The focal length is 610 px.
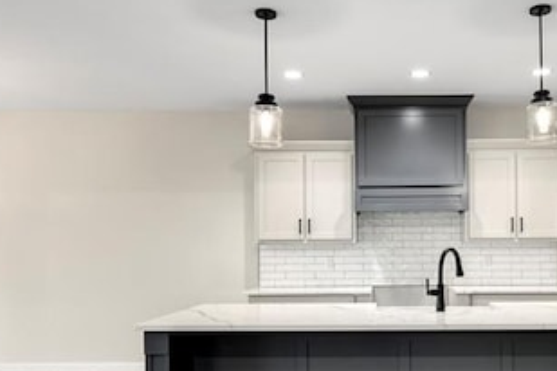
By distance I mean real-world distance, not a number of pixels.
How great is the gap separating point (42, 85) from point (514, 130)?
4.25 metres

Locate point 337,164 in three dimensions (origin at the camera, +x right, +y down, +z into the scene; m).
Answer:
(0.57, -0.19, 5.74)

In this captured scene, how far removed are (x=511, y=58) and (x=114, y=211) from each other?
4069 mm

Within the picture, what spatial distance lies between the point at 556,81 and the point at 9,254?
5.44m

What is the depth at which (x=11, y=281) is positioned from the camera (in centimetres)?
655

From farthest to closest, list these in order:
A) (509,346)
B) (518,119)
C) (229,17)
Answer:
(518,119), (229,17), (509,346)

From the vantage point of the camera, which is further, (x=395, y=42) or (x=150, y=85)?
(x=150, y=85)

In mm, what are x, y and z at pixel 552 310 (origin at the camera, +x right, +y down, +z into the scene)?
(1502, 684, 3142)

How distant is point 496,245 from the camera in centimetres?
575

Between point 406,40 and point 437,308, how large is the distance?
6.00 feet

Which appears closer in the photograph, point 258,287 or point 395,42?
point 395,42

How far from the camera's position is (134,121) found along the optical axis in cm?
651

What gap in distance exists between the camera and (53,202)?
6.56 meters

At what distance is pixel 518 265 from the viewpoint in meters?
5.69

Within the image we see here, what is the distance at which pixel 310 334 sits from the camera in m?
3.25

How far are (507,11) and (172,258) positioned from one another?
4.05 m

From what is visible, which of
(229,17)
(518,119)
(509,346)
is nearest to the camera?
(509,346)

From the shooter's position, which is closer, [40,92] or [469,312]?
[469,312]

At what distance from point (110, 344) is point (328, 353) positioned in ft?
11.8

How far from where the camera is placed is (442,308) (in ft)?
10.8

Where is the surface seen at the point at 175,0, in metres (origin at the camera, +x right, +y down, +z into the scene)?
(-0.54, -1.01, 3.65)

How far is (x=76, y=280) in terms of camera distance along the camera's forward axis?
645 centimetres

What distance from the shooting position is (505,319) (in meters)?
2.83
